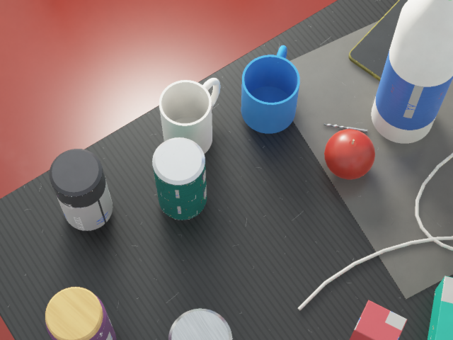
The difference in camera distance, the point at (44,168) minus the jar at pixel (78,316), is one hundred eleven centimetres.
The distance from the camera to the can at pixel (180,178) is one hundred ten centimetres.
Relative to the camera, the mug at pixel (189,109) sits at a depth of one hundred twenty-five centimetres.
The point at (202,100) has a depth from the camera of one hundred twenty-one centimetres.
Measured point to point, the jar at pixel (78,316) and the point at (90,227) are twenty centimetres apart.
The camera is separated from the point at (192,214) by one hundred twenty centimetres.
The camera is separated from the point at (319,32) by one hundred thirty-four centimetres.
